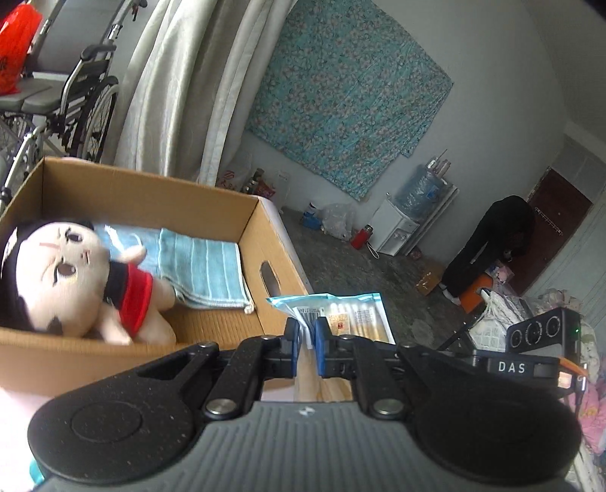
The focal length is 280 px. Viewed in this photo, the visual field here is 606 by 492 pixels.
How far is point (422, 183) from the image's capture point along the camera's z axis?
186.9cm

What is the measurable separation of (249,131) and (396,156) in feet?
3.419

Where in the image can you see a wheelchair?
[76,95]

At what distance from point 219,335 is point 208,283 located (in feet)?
0.285

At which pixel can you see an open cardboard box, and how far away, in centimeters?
(152, 182), 35.8 centimeters

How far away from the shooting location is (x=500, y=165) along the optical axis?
2188mm

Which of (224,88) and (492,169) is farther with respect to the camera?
(492,169)

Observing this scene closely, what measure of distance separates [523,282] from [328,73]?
308.2 centimetres

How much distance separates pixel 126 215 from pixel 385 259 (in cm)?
195.2

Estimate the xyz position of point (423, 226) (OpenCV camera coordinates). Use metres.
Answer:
(1.005, -0.262, 2.221)

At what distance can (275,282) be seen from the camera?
40.2 cm

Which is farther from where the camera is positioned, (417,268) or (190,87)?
(417,268)

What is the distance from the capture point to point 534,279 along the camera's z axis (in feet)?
8.266

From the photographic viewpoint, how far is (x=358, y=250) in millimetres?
1978

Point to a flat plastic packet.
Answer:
[352, 314]

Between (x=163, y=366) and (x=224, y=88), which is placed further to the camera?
(x=224, y=88)

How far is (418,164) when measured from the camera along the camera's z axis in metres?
1.935

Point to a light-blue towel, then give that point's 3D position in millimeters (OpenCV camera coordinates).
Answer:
(201, 265), at (-157, 12, 416)

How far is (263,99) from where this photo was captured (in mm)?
1322

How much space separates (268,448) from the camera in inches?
1.78

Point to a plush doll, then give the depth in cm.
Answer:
(64, 280), 18.4 cm

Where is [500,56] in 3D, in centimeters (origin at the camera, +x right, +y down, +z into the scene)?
(155.2, -159.0, 139.1)
